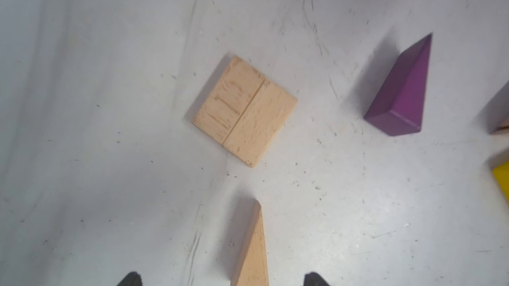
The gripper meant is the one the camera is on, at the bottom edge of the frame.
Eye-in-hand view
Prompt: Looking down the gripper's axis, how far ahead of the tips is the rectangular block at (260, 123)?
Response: 9.7 cm

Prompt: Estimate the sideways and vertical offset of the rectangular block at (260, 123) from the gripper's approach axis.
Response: right by 2.6 cm, up by 3.5 cm

